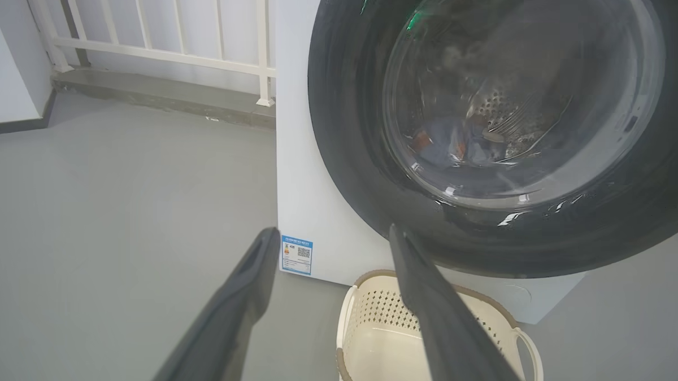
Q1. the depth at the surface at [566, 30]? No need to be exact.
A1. Around 32 cm

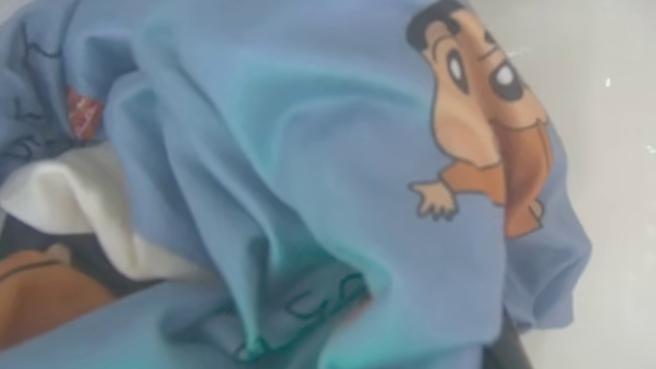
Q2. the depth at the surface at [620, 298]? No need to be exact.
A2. Around 16 cm

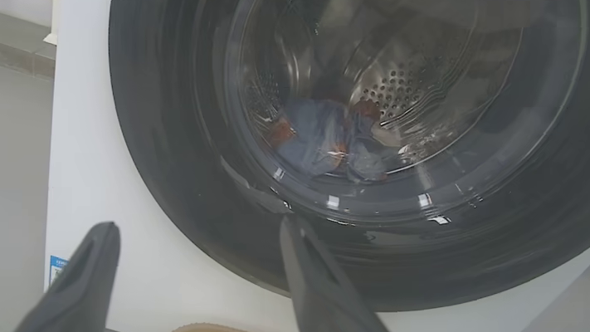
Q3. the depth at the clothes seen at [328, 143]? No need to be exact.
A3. Around 49 cm

